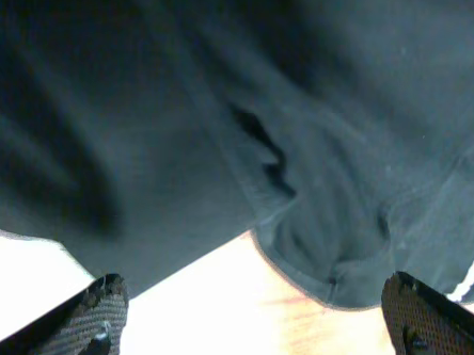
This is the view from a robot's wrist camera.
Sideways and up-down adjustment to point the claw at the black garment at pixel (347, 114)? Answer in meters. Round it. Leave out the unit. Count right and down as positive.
[+0.04, -0.03]
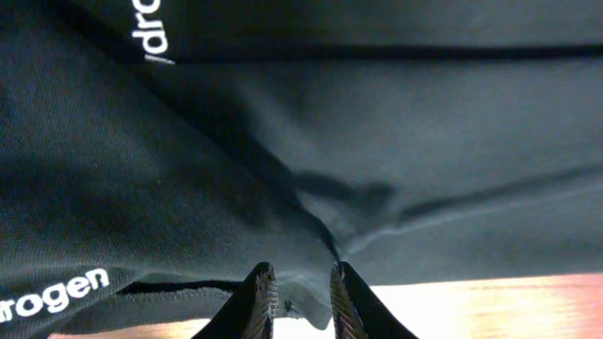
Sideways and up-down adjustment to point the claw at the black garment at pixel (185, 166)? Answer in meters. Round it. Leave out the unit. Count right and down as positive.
[-0.04, -0.02]
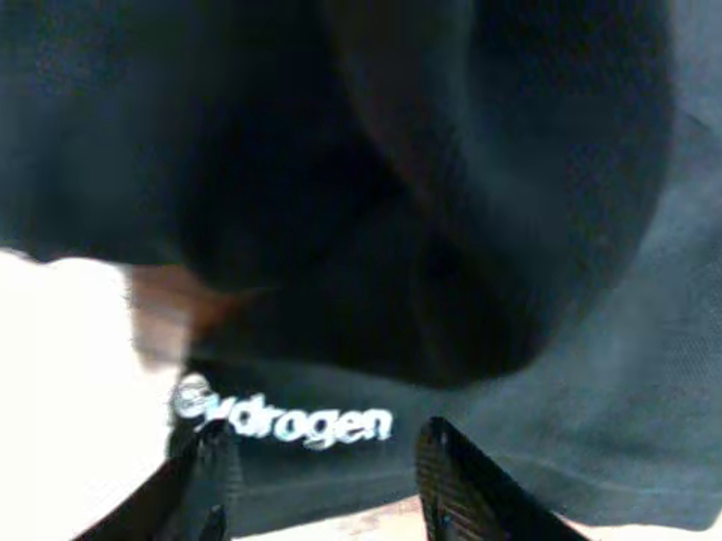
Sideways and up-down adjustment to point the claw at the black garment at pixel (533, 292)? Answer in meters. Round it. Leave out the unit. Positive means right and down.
[+0.05, -0.01]
